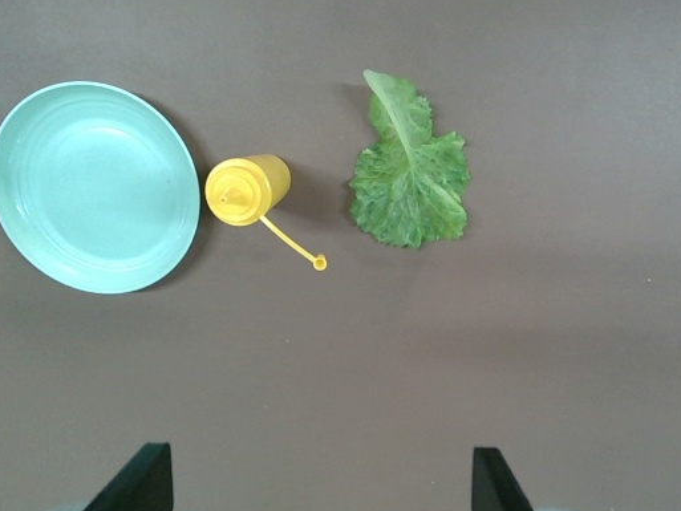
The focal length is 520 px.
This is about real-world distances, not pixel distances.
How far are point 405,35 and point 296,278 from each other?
0.835 feet

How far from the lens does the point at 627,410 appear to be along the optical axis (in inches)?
21.65

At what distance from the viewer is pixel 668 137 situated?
481 mm

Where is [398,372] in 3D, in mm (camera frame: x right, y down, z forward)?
(63, 127, 551)

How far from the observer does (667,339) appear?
1.734ft

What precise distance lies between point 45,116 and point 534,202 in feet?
1.547

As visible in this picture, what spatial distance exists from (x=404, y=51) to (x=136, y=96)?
24.5cm

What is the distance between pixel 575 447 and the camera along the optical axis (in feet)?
1.850

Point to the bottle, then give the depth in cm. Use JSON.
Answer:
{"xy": [248, 190], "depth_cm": 35.9}

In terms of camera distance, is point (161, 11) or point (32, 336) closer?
point (161, 11)

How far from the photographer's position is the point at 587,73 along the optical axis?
1.547ft

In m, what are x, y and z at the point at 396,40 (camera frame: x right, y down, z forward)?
(0.051, -0.197, 0.473)

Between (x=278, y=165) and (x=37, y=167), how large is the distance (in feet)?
0.782

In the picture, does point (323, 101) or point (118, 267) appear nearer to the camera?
point (323, 101)

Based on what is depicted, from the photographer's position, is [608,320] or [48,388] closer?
[608,320]

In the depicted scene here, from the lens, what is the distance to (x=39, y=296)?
1.796ft

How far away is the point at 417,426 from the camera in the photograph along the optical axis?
565 mm

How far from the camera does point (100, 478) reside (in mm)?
598
